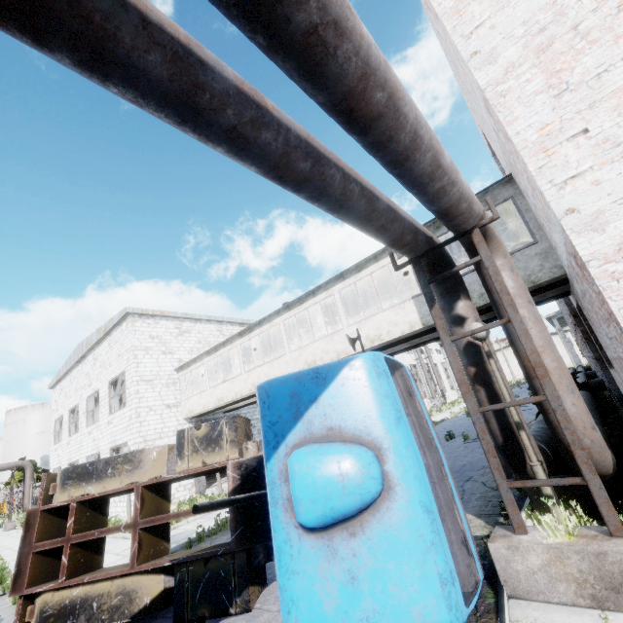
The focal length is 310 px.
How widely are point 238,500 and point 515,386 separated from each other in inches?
2344

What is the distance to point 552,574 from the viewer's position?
3.66 meters

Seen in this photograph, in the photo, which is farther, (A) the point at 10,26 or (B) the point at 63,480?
(B) the point at 63,480

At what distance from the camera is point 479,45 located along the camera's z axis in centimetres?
561

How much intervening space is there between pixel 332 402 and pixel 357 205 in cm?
242

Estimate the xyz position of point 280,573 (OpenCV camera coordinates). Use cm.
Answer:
(-32, 278, 330)

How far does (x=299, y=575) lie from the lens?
10.6 feet

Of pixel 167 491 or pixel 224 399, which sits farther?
pixel 224 399

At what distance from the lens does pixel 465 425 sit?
20.3 meters

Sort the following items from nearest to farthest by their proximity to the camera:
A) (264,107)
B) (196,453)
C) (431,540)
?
(264,107)
(431,540)
(196,453)

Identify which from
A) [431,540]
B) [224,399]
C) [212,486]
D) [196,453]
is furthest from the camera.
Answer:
[212,486]

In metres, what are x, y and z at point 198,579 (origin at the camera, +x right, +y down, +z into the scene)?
(-1.95, 4.62, 5.36)

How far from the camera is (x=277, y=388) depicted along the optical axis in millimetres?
4152

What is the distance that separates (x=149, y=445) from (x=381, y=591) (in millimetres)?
17257

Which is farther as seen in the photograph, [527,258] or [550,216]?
[527,258]

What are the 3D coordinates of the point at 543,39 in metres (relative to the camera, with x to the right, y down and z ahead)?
(3.71, -4.34, 4.97)

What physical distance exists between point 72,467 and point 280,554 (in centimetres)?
612

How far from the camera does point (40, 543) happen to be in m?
6.09

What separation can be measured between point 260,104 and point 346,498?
3.71 meters

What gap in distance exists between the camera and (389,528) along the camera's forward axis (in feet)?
10.6

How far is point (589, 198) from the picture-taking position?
4406 mm

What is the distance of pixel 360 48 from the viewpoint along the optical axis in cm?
216

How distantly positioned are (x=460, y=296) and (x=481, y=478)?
6269mm
